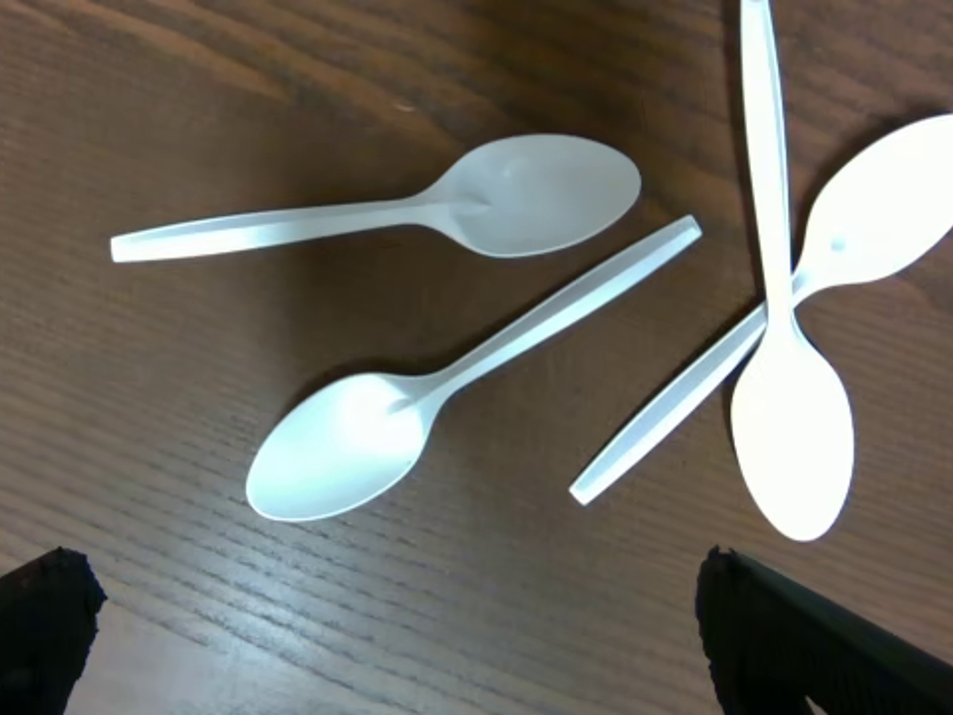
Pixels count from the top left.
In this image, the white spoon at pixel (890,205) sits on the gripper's right.
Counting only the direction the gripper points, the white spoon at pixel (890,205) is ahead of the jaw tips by 13.3 centimetres.
